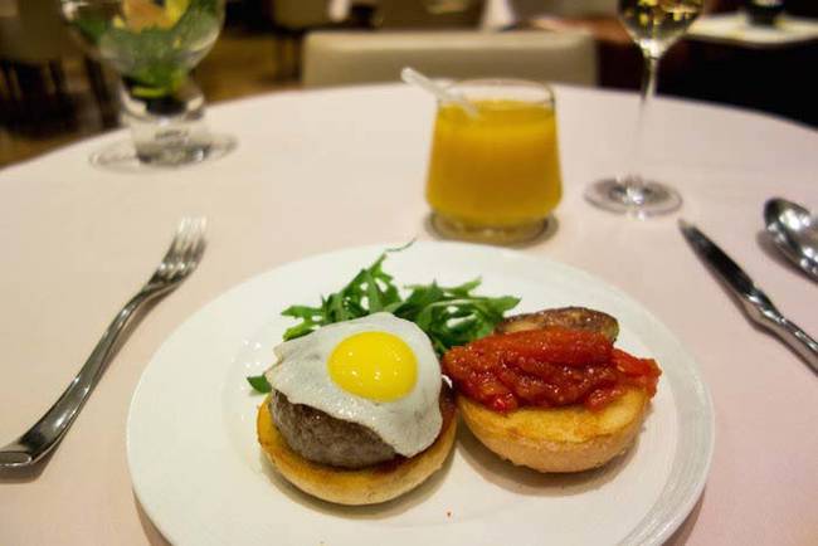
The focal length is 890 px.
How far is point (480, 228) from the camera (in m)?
0.537
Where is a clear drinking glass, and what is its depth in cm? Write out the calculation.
Pixel: (495, 162)
Edge pixels: (480, 240), (511, 79)
Span in pixels = sqrt((511 - 480)**2 + (240 - 79)**2) = 164 px
Actual span ~ 9.5 cm
Distance = focal length * actual span / span in pixels = 890 * 9.5 / 164 = 51.6 cm
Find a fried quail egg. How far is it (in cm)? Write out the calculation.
Pixel: (366, 378)
Edge pixels: (276, 347), (437, 401)
Span in pixels = sqrt((437 - 276)**2 + (401 - 347)**2) = 170 px
Actual span ~ 6.8 cm
Distance = focal length * actual span / span in pixels = 890 * 6.8 / 170 = 35.6 cm
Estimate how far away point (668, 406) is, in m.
0.376
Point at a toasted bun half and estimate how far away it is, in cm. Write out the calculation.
Pixel: (359, 478)
Edge pixels: (276, 466), (444, 461)
Span in pixels = sqrt((444 - 276)**2 + (466 - 461)**2) = 168 px
Actual span ~ 6.6 cm
Distance = focal length * actual span / span in pixels = 890 * 6.6 / 168 = 35.0 cm
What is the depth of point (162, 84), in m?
0.647
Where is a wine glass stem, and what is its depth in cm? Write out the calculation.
Pixel: (639, 128)
Edge pixels: (632, 199), (651, 54)
Span in pixels = sqrt((651 - 632)**2 + (199 - 54)**2) = 146 px
Actual span ~ 9.6 cm
Distance = focal length * actual span / span in pixels = 890 * 9.6 / 146 = 58.5 cm
